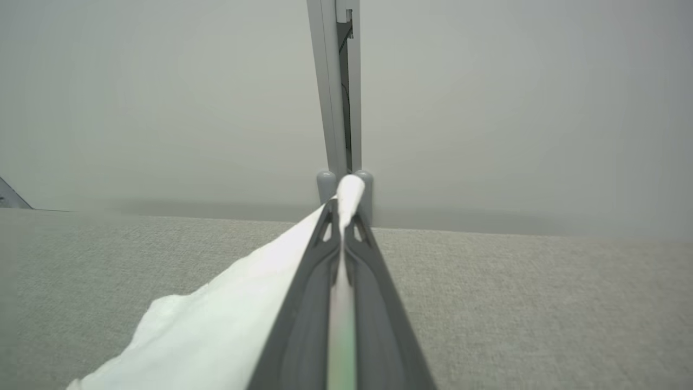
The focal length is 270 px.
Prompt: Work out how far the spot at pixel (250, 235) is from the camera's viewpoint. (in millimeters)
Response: The camera is 268 mm from the spot at pixel (250, 235).

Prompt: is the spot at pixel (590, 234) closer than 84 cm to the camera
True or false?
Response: true

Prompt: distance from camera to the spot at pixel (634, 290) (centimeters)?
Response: I'd say 19 cm.

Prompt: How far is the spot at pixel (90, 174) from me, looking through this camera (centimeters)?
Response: It's about 61 cm away.

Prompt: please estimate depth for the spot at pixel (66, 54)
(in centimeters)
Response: The camera is 43 cm from the spot at pixel (66, 54).

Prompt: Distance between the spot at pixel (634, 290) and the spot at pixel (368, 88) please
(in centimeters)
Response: Approximately 37 cm.

